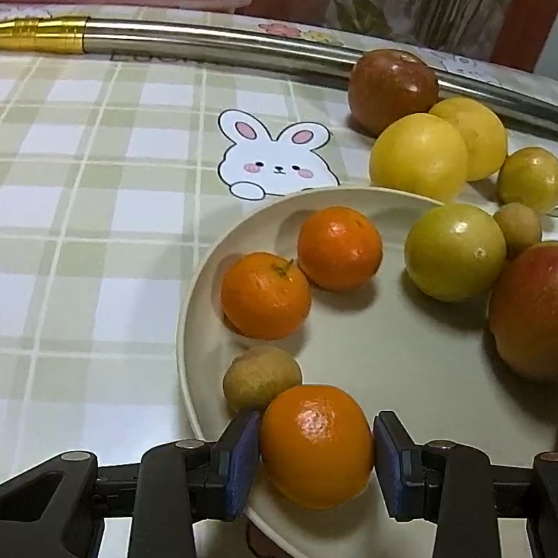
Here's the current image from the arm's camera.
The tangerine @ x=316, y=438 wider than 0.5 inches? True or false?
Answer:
true
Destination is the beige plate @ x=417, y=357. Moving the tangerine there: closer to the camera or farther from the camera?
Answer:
farther
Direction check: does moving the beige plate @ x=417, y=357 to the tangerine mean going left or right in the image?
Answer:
left
